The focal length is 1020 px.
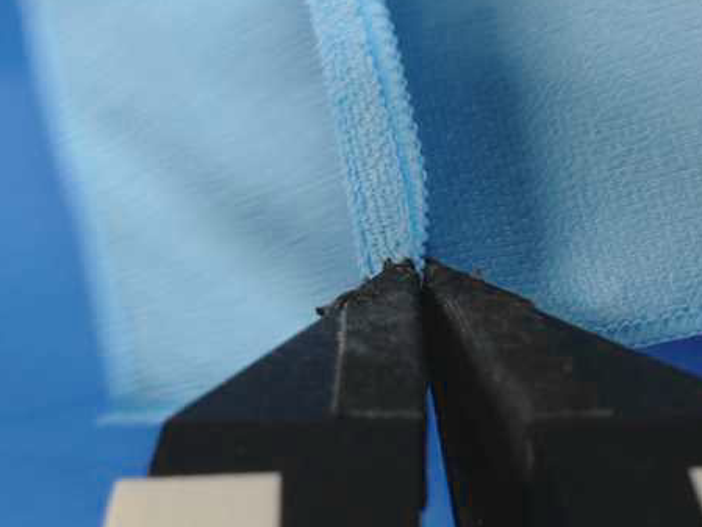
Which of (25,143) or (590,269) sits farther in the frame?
(25,143)

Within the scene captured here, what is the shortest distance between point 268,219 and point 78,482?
3.16 inches

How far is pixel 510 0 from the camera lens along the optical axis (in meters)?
0.198

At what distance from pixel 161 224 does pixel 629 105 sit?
0.337ft

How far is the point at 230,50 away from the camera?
0.720ft

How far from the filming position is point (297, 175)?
0.693 feet

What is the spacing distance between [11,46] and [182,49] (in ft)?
0.176

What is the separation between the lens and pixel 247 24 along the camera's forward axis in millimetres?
218

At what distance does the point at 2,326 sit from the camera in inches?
9.74

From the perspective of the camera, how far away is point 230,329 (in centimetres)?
21.8

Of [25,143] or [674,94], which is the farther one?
[25,143]

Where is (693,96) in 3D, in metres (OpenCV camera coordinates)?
(0.065, -0.032, 0.192)

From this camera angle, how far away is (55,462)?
0.241 meters

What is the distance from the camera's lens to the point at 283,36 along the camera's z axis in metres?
0.214

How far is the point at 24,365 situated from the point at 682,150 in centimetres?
15.8

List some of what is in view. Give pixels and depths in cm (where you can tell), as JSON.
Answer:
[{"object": "towel", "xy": [598, 75], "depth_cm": 19.4}, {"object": "hem", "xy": [369, 93]}]

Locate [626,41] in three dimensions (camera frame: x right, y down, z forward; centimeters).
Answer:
(5.3, -4.3, 19.4)
